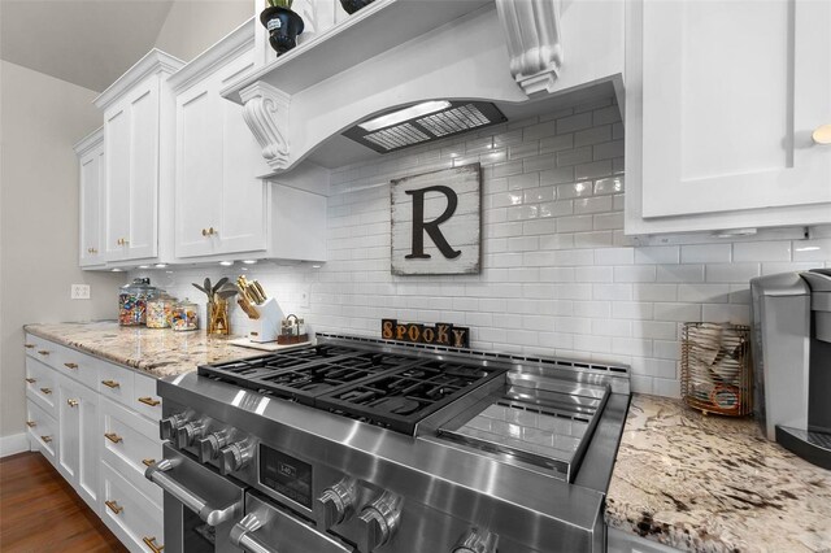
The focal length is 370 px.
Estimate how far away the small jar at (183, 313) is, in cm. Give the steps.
Opposite edges: (185, 299), (185, 331)
True span ≈ 22.7 cm
Span in the image = 331 − 299 = 32 px
Depth = focal length × true span / span in the image = 370 × 22.7 / 32 = 262.5 cm
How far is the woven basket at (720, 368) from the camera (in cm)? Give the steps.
Opposite edges: (714, 322), (715, 414)
True span ≈ 22.7 cm
Span in the image = √((715 − 714)² + (414 − 322)²) = 92 px
Depth = focal length × true span / span in the image = 370 × 22.7 / 92 = 91.3 cm
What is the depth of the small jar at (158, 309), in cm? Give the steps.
Opposite edges: (160, 294), (160, 328)
True span ≈ 25.7 cm
Span in the image = 328 − 294 = 34 px
Depth = focal length × true span / span in the image = 370 × 25.7 / 34 = 279.7 cm
